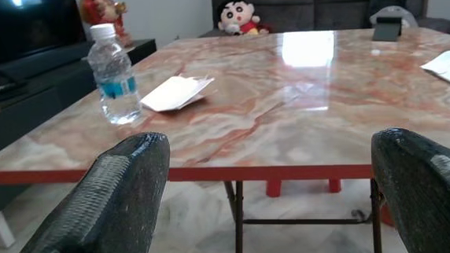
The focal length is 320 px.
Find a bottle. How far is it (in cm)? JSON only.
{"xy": [108, 59], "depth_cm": 42.0}
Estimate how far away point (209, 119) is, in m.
0.450
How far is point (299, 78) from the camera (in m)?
0.597
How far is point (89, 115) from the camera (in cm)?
49.9
